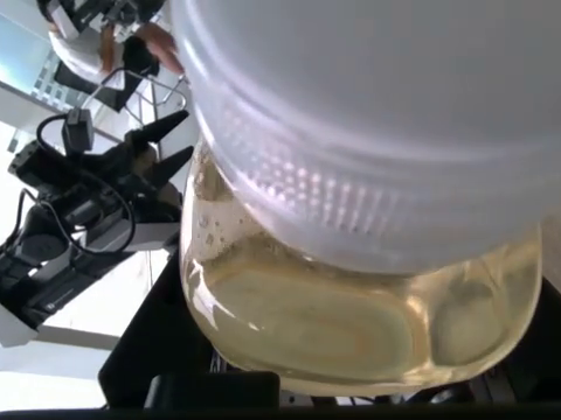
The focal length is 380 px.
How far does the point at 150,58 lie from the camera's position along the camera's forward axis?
300.3 cm

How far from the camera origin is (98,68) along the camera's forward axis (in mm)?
2927

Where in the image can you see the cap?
(416,117)

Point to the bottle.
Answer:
(369, 315)

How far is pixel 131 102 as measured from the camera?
3.608m

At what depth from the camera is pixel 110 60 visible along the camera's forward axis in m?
2.937

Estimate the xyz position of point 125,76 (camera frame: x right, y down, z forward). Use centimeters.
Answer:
(-122.2, -106.1, 306.5)

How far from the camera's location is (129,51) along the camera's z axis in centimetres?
295.5

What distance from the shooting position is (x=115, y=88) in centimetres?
313.9

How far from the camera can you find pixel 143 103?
143.55 inches

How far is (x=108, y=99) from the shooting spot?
3163mm
